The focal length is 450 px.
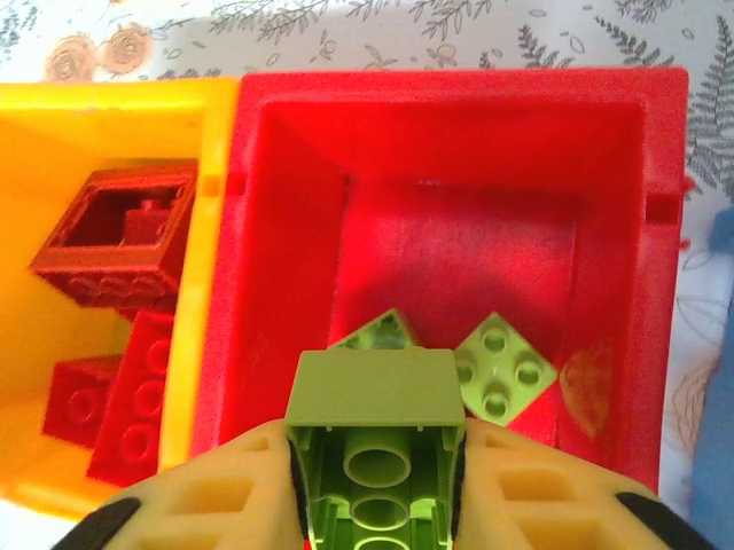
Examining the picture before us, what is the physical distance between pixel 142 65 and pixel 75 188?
89 millimetres

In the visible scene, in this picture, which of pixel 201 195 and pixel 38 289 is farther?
pixel 38 289

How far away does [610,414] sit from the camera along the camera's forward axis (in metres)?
0.109

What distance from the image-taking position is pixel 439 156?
0.160 m

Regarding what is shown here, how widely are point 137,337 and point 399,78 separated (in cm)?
13.8

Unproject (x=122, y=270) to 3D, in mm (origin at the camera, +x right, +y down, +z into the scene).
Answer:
(-94, -1, 169)

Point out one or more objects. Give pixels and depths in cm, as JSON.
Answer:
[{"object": "held green lego", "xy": [375, 447], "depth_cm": 8.3}]

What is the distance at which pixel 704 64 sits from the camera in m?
0.172

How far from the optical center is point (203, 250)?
0.134 metres

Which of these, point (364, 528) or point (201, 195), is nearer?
point (364, 528)

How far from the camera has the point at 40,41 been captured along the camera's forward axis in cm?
26.7

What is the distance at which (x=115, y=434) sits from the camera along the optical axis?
6.54 inches

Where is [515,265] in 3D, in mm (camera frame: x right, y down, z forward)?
(59, -4, 182)

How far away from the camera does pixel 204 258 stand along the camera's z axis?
0.134m

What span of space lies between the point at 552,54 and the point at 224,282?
0.535ft

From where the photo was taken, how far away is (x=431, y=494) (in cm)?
9.0

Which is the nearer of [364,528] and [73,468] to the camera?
[364,528]

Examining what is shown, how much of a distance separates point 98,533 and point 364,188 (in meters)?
0.166
